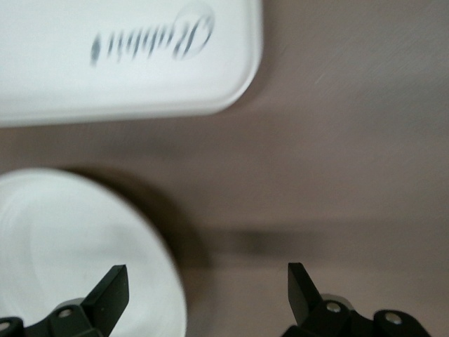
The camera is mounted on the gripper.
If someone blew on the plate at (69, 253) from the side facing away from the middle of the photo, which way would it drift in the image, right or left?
Right.

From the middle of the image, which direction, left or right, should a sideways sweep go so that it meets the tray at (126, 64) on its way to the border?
Left.

